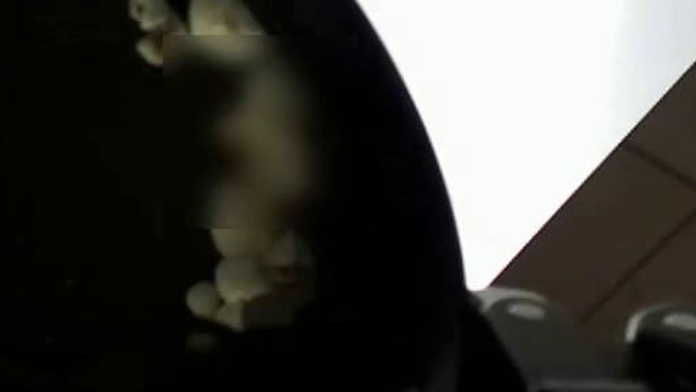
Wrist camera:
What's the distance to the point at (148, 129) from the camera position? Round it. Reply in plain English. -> Maybe 7 in.
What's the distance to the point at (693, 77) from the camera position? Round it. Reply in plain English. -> Maybe 51 in.
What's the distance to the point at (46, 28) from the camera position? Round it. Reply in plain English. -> Maybe 7 in.
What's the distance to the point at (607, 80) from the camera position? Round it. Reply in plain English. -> Maybe 20 in.
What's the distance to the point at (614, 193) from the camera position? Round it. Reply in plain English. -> Maybe 54 in.
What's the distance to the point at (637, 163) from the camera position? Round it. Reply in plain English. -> Maybe 53 in.
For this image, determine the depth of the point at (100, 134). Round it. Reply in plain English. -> 7 in from the camera.
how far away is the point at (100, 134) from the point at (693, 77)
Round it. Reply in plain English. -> Straight line: 48 in.
